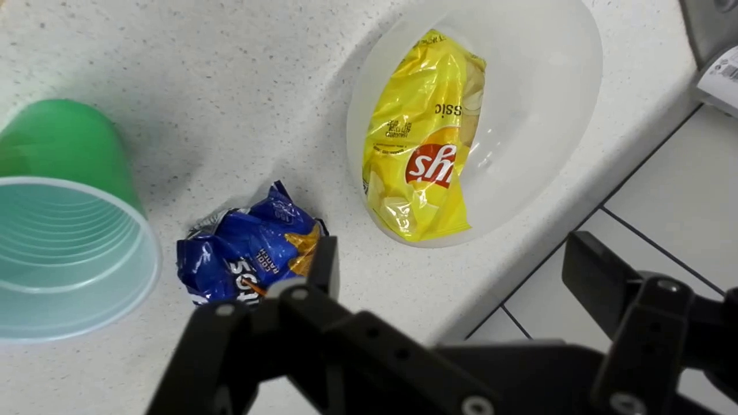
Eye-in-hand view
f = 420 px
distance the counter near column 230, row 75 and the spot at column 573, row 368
~27 cm
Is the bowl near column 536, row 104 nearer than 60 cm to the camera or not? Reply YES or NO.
YES
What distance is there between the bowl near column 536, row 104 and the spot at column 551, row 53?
Somewhere around 6 cm.
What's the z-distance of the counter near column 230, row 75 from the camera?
28 cm from the camera.
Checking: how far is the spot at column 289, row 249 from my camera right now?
Around 31 cm.
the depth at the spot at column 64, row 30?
Roughly 23 cm from the viewpoint.
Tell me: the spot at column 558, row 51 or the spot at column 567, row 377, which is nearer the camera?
That would be the spot at column 567, row 377.
